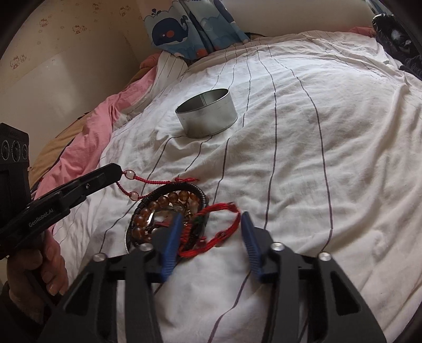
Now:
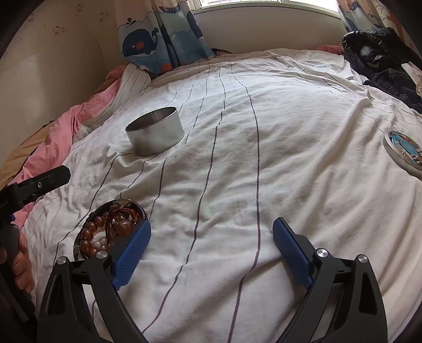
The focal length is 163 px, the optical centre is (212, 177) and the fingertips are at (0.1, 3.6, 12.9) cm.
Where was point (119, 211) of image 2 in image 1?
[176, 195]
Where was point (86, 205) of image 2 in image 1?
[137, 190]
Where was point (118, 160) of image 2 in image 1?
[171, 143]
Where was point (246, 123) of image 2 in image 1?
[304, 104]
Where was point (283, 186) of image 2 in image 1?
[348, 168]
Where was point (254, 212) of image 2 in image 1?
[325, 192]
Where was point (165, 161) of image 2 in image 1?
[227, 141]
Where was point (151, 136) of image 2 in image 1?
[205, 117]
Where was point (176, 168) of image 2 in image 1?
[240, 148]
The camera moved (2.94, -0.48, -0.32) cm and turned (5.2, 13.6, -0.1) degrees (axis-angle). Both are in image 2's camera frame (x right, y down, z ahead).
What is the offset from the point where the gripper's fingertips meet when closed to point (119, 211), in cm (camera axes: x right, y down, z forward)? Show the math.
Match in image 1: (176, 195)
Lens distortion: too large to triangulate
Depth by eye ≈ 14.0 cm
Right of the camera ≈ -9.2 cm
Down from the camera ≈ 3.4 cm
From the fingertips = (right, down, depth) - fingertips = (-9.2, 3.4, 14.0) - (0.1, 3.6, 12.9) = (-9.3, -0.2, 1.1) cm
Between the fingers? no
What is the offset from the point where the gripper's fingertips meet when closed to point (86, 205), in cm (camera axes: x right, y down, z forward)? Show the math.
Match in image 1: (137, 190)
Lens distortion: too large to triangulate
Depth by eye ≈ 17.9 cm
Right of the camera ≈ -18.0 cm
Down from the camera ≈ 4.1 cm
From the fingertips = (right, down, depth) - fingertips = (-18.0, 4.1, 17.9) - (0.1, 3.6, 12.9) = (-18.1, 0.5, 5.0) cm
Between the fingers? no
